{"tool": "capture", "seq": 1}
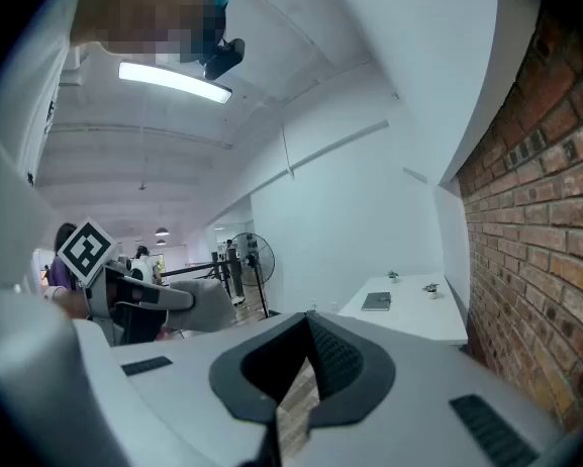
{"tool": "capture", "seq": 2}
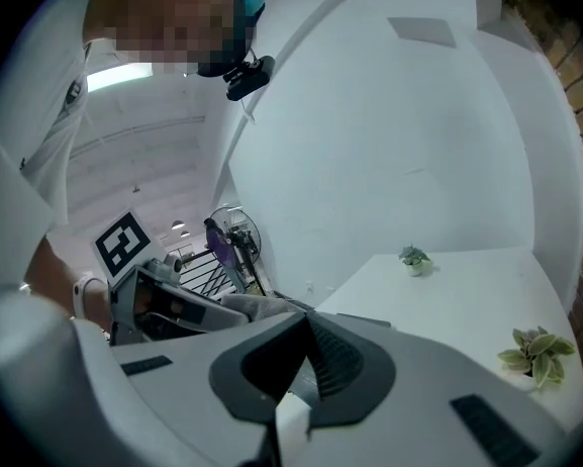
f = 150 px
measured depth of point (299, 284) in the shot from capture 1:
197 cm
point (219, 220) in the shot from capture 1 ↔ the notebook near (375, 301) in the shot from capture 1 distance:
416 cm
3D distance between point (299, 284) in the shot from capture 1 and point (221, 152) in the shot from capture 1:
348 cm
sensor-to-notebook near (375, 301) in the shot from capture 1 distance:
75 cm
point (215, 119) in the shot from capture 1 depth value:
228 cm
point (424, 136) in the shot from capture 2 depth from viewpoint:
40 cm
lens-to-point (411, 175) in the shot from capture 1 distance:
104 cm
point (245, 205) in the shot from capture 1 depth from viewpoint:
310 cm
